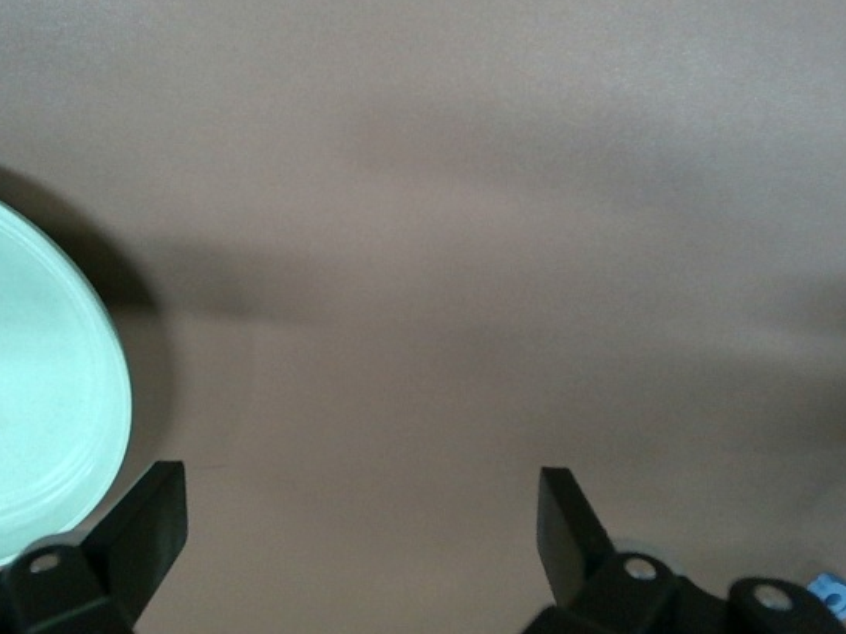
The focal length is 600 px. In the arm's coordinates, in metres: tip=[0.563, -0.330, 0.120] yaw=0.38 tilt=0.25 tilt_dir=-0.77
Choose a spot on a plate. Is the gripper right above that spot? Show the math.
Plate: pixel (5, 325)
Spot straight below the gripper: (350, 318)
Gap right in the image ≈ -0.153 m
Gap up in the image ≈ 0.008 m
Image right, in the arm's axes = (cos(yaw), sin(yaw)) = (cos(0.38), sin(0.38)) = (0.929, 0.371)
Image up, in the arm's axes = (-sin(yaw), cos(yaw)) = (-0.371, 0.929)
Move = gap right × image right + gap up × image up = -0.153 × (0.929, 0.371) + 0.008 × (-0.371, 0.929) = (-0.145, -0.049) m
New position = tip + move = (0.563, -0.330) + (-0.145, -0.049) = (0.418, -0.379) m
Length of the move = √((-0.145)² + (-0.049)²) = 0.153 m
Lined up (within 0.02 m)? 0.153 ≥ 0.02, so no
